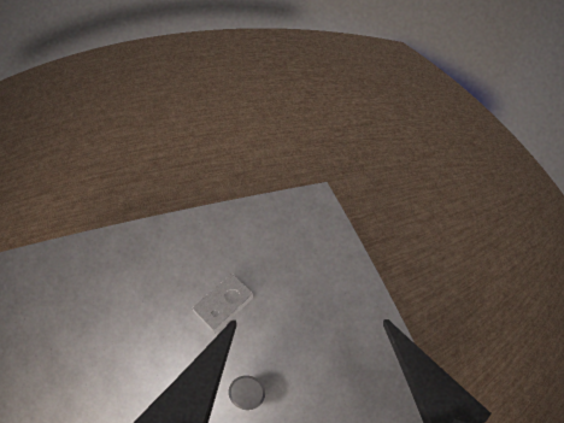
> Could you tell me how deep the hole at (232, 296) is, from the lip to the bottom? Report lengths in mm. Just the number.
6
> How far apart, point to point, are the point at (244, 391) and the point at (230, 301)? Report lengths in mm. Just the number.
206
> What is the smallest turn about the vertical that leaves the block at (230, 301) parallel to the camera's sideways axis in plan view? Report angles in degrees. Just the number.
48
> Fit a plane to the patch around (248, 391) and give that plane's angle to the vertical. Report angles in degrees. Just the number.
90
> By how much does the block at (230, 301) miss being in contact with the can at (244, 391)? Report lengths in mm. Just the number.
104
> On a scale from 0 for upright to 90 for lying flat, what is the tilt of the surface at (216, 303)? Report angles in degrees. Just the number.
89
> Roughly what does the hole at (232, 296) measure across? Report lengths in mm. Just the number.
30
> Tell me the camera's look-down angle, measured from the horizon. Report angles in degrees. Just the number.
52
